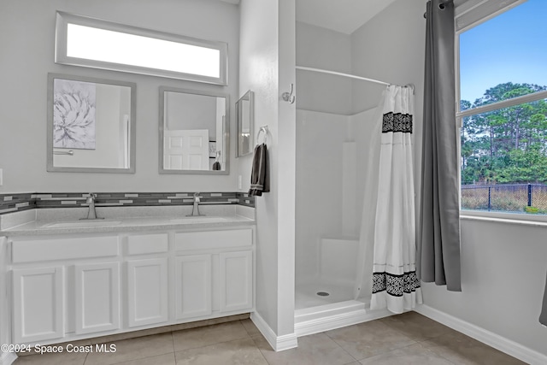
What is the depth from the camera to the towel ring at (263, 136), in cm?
224.0
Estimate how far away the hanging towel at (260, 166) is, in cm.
216.5
